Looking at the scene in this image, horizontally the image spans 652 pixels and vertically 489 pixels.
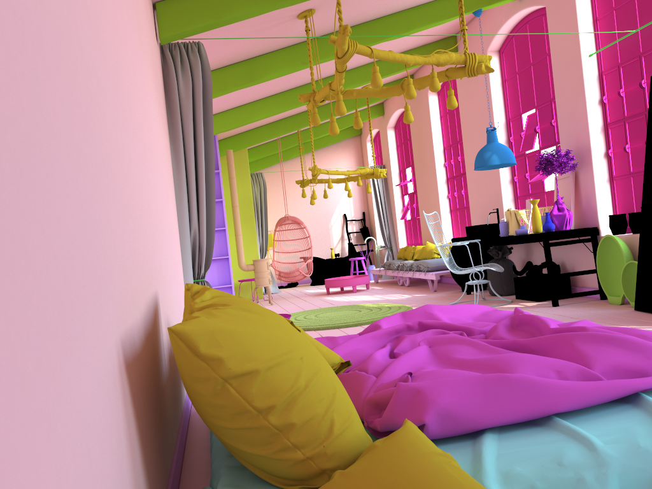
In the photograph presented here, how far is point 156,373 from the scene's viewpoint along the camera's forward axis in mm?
2093

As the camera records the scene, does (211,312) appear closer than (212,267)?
Yes

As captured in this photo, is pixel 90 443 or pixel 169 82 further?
pixel 169 82

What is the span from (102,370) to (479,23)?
28.1ft

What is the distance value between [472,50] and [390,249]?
570 cm

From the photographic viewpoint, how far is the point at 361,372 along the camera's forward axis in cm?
233

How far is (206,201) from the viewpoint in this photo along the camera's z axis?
4.79 metres

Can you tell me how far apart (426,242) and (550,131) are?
4.41 meters

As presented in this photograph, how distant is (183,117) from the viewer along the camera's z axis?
4667mm

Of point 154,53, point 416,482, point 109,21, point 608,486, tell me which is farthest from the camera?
point 154,53

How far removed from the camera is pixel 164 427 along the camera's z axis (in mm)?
2166

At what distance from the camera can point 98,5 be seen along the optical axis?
1674 mm

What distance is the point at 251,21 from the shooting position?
5445 mm

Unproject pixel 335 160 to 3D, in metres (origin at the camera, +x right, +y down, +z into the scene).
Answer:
(0.27, -2.43, 15.18)

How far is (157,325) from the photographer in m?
2.31

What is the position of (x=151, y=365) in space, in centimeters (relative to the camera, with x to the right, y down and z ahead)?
(-61, 40, 197)

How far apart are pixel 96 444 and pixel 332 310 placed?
261 inches

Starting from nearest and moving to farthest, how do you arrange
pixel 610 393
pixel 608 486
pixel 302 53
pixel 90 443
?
pixel 90 443, pixel 608 486, pixel 610 393, pixel 302 53

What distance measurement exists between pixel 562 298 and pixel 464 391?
15.6 ft

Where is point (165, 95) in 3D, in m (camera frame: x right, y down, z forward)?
(-1.34, -1.30, 4.71)

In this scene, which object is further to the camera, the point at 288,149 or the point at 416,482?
the point at 288,149

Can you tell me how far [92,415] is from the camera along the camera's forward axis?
3.47 feet

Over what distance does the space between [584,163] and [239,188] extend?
22.6ft
